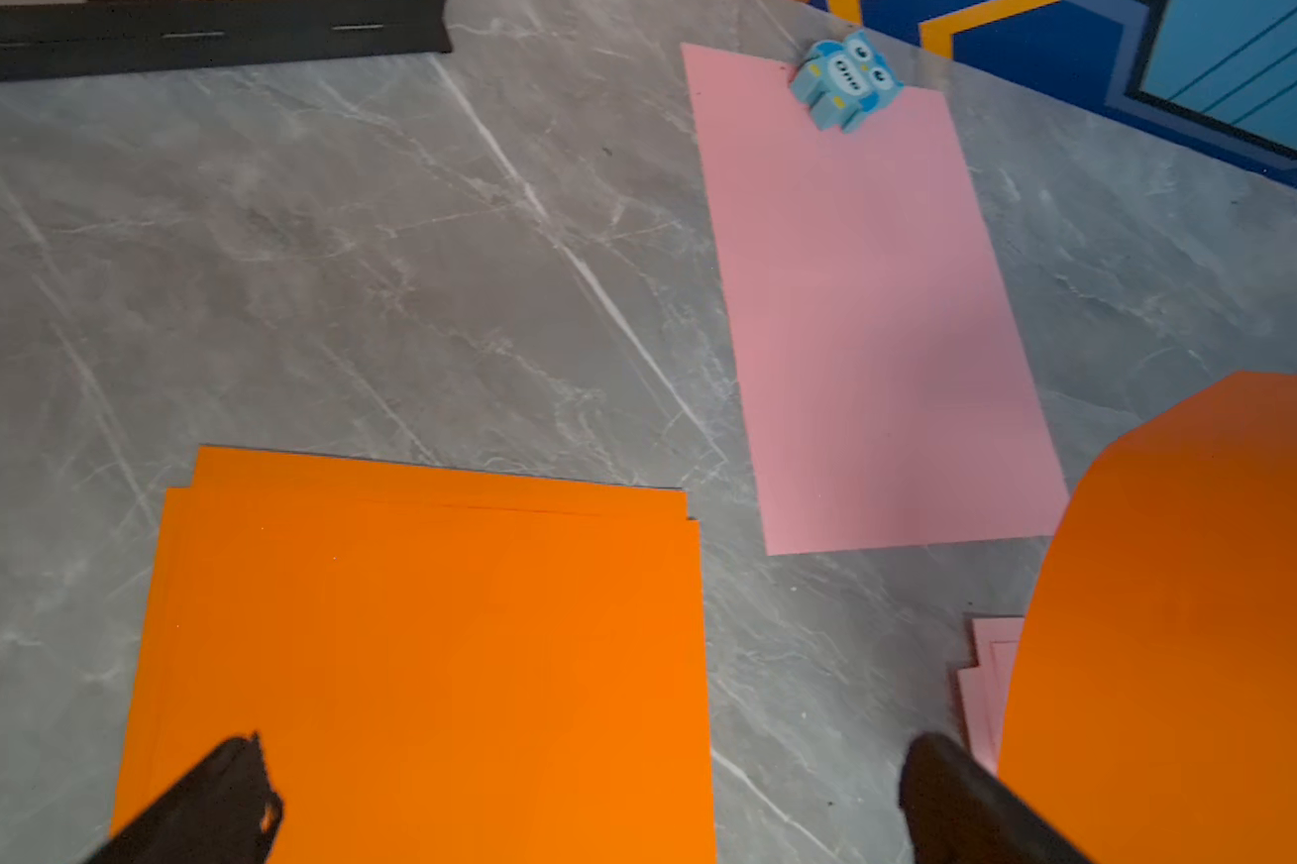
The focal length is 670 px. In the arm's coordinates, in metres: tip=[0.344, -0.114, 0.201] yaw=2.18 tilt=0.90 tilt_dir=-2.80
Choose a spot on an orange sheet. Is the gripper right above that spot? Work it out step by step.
Orange sheet: pixel (455, 650)
Where the gripper would land: (440, 718)
Gap right in the image ≈ 0.004 m
Gap up in the image ≈ 0.024 m
Image right, in the arm's axes = (cos(yaw), sin(yaw)) = (cos(2.18), sin(2.18)) = (-0.572, 0.820)
Image up, in the arm's axes = (-sin(yaw), cos(yaw)) = (-0.820, -0.572)
Move = gap right × image right + gap up × image up = 0.004 × (-0.572, 0.820) + 0.024 × (-0.820, -0.572) = (-0.022, -0.010) m
Target = tip + move = (0.344, -0.114) + (-0.022, -0.010) = (0.322, -0.124) m
Distance to move = √((-0.022)² + (-0.010)²) = 0.024 m
Lined up (within 0.02 m)? 0.024 ≥ 0.02, so no
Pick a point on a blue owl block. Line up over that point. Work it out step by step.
Blue owl block: pixel (844, 80)
Where the gripper would land: (440, 718)
Gap right in the image ≈ 0.223 m
Gap up in the image ≈ 0.343 m
Image right, in the arm's axes = (cos(yaw), sin(yaw)) = (cos(2.18), sin(2.18)) = (-0.572, 0.820)
Image up, in the arm's axes = (-sin(yaw), cos(yaw)) = (-0.820, -0.572)
Move = gap right × image right + gap up × image up = 0.223 × (-0.572, 0.820) + 0.343 × (-0.820, -0.572) = (-0.409, -0.013) m
Target = tip + move = (0.344, -0.114) + (-0.409, -0.013) = (-0.065, -0.127) m
Distance to move = √((-0.409)² + (-0.013)²) = 0.409 m
Lined up before moving (within 0.02 m)? 0.409 ≥ 0.02, so no
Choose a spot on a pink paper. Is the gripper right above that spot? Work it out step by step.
Pink paper: pixel (891, 402)
Where the gripper would land: (440, 718)
Gap right in the image ≈ 0.237 m
Gap up in the image ≈ 0.148 m
Image right, in the arm's axes = (cos(yaw), sin(yaw)) = (cos(2.18), sin(2.18)) = (-0.572, 0.820)
Image up, in the arm's axes = (-sin(yaw), cos(yaw)) = (-0.820, -0.572)
Move = gap right × image right + gap up × image up = 0.237 × (-0.572, 0.820) + 0.148 × (-0.820, -0.572) = (-0.257, 0.110) m
Target = tip + move = (0.344, -0.114) + (-0.257, 0.110) = (0.087, -0.004) m
Distance to move = √((-0.257)² + 0.110²) = 0.280 m
Lined up (within 0.02 m)? 0.280 ≥ 0.02, so no
